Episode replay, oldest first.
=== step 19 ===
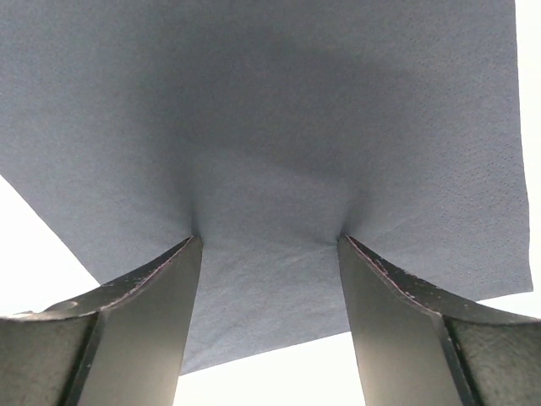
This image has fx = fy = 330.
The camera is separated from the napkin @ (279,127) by 4.9 inches.
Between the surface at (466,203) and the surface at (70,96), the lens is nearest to the surface at (70,96).
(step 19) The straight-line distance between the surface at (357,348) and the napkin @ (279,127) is 3.4 inches.
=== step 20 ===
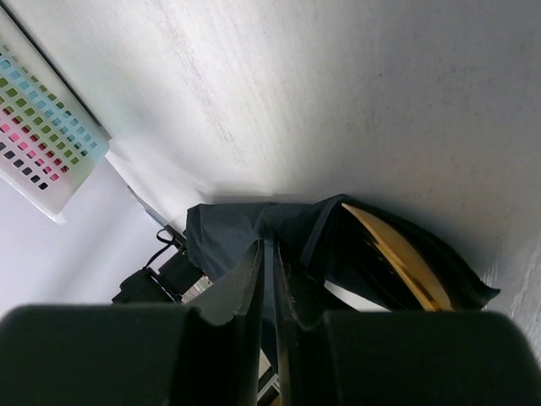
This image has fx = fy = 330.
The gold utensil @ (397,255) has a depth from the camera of 3.2 inches.
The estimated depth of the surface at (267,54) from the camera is 3.3 inches.
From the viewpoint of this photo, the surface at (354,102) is 2.9 inches away.
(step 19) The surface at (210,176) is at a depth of 5.3 inches.
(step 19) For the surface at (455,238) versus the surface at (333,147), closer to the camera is the surface at (333,147).
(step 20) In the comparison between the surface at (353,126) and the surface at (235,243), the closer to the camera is the surface at (353,126).
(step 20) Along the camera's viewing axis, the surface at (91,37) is 7.2 inches out.
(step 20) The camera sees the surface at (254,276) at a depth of 3.9 inches.
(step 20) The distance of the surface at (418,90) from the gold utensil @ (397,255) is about 1.6 inches.
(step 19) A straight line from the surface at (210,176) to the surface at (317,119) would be 1.9 inches long.
